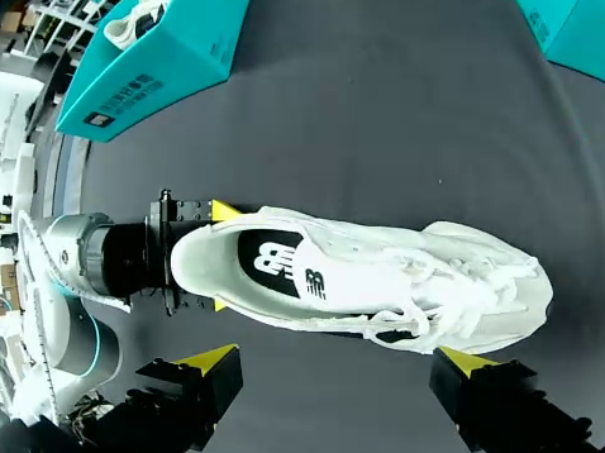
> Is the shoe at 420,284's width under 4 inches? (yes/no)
Yes.
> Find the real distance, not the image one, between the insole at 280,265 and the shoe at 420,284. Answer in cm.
12 centimeters.
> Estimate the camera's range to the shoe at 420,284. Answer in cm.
15 centimeters.
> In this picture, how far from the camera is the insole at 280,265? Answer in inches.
9 inches.
